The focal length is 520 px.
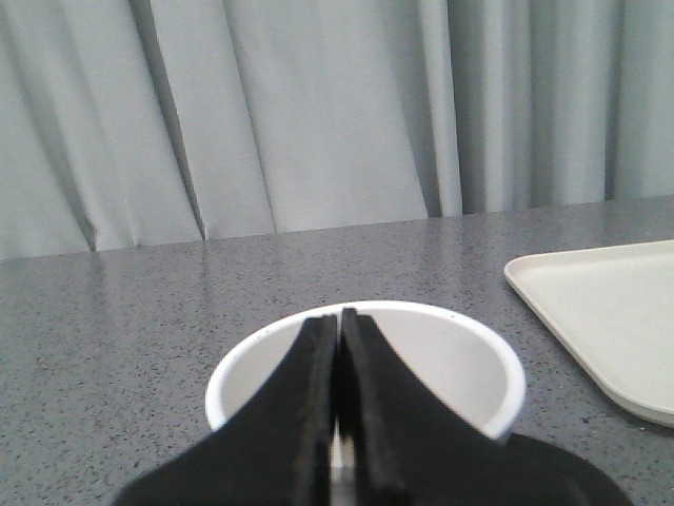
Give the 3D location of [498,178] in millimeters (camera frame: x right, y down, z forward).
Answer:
(199, -63, 643)

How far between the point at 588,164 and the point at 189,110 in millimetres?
479

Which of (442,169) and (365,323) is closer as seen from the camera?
(365,323)

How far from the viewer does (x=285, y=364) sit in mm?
95

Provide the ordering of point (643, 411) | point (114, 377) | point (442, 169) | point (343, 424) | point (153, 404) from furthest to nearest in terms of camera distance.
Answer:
point (442, 169) → point (114, 377) → point (153, 404) → point (643, 411) → point (343, 424)

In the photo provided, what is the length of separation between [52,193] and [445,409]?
664 mm

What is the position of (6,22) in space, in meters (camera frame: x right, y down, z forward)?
(-0.368, -0.230, 0.577)

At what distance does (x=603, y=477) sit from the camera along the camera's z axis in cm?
21.7

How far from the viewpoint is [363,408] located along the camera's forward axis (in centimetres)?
8.0

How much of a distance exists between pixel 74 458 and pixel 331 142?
431mm

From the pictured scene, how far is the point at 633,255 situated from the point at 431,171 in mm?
264

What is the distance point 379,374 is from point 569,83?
616 millimetres

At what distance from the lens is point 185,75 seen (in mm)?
575

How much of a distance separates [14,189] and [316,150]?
1.208 ft

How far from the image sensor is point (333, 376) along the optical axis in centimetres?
10.2

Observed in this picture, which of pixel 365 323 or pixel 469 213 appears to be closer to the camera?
pixel 365 323

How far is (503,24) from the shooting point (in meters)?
0.586

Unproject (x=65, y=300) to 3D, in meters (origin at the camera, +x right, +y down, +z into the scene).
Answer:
(-0.259, 0.068, 0.495)

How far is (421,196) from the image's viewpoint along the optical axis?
0.646 meters

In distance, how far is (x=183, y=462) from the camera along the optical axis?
0.204ft

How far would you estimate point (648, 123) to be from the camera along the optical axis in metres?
0.635

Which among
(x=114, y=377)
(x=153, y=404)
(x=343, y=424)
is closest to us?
(x=343, y=424)

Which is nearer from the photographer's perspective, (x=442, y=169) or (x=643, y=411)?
(x=643, y=411)
